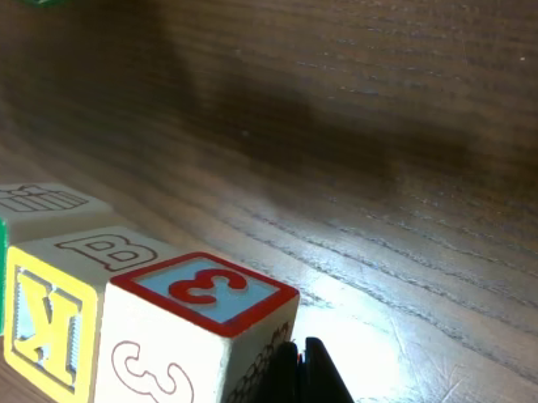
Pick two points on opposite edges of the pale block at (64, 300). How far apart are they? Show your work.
True size: about 4.1 cm
Endpoints: (22, 373), (106, 228)
Size in pixels = sqrt((106 - 22)^2 + (373 - 228)^2) = 168 px
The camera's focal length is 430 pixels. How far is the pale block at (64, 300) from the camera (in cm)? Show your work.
Depth = focal length * true size / size in pixels = 430 * 4.1 / 168 = 10.5 cm
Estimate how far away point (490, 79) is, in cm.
13.4
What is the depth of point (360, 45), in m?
0.150
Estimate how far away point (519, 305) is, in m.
0.139
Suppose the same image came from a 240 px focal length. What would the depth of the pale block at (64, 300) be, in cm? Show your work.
Depth = focal length * true size / size in pixels = 240 * 4.1 / 168 = 5.9 cm
